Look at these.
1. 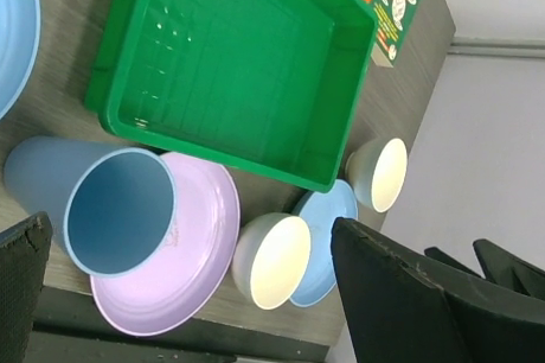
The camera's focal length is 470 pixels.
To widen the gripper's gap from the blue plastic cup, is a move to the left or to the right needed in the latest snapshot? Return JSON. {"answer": "right"}
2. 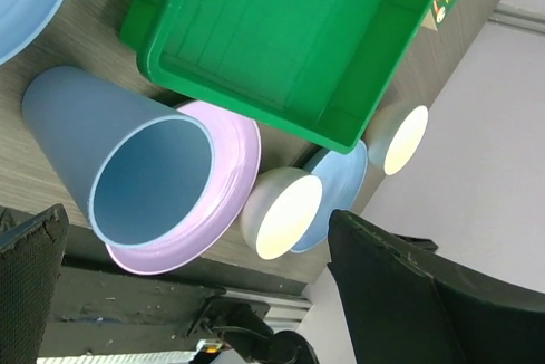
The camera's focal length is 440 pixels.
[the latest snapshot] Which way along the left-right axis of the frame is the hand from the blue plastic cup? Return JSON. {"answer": "right"}
